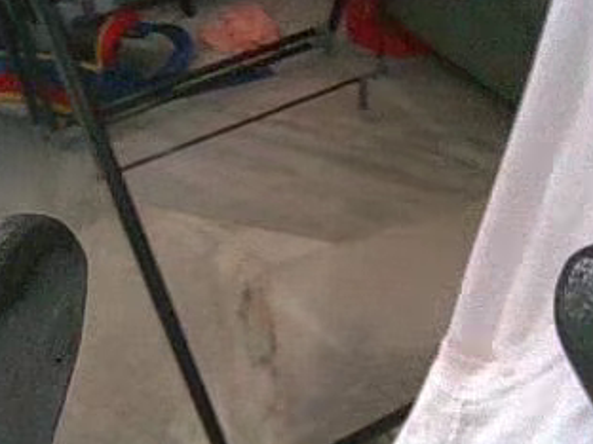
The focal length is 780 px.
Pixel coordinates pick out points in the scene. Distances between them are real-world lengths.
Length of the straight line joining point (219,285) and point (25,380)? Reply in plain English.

approx 96.3 centimetres

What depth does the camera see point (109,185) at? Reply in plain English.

Estimated at 62.4 centimetres.

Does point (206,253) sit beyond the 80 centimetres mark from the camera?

yep

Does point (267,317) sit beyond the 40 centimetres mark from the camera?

yep

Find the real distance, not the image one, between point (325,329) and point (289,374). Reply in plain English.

It's about 7.8 centimetres.

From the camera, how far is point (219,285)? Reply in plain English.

Roughly 103.6 centimetres.

